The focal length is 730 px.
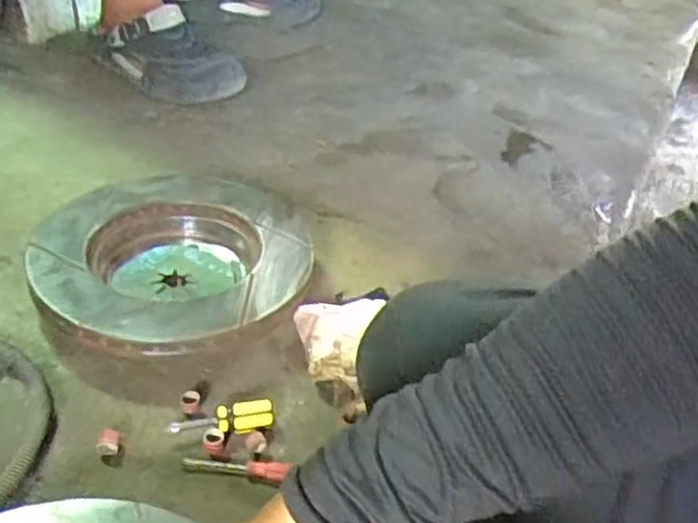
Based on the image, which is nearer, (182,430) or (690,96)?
(182,430)

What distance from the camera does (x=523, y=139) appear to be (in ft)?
3.41

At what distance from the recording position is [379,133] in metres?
1.02

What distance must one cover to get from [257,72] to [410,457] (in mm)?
911

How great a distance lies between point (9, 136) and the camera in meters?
0.93

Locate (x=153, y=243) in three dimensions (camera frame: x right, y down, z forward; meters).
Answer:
(-0.199, -0.018, 0.742)

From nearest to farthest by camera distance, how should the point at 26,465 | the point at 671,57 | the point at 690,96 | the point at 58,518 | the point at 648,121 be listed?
the point at 58,518
the point at 26,465
the point at 648,121
the point at 671,57
the point at 690,96

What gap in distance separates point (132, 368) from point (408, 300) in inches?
10.73

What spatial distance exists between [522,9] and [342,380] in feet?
4.36

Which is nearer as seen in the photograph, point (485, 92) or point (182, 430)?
point (182, 430)

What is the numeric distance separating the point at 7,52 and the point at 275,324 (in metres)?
0.72

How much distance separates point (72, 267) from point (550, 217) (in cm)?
54.6

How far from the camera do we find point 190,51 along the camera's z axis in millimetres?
1007

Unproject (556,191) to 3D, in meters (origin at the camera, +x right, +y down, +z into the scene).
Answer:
(0.264, -0.089, 0.934)

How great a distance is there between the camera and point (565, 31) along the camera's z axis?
1.55 m

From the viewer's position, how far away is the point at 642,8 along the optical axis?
1.64 meters

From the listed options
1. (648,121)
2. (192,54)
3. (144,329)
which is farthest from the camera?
(648,121)

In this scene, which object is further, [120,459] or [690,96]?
[690,96]

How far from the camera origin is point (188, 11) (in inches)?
49.68

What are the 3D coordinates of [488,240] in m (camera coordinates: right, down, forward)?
(0.162, -0.024, 0.850)

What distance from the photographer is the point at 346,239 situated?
0.81 metres

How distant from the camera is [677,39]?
1.41 metres

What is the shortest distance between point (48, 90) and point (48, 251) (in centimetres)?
45.1
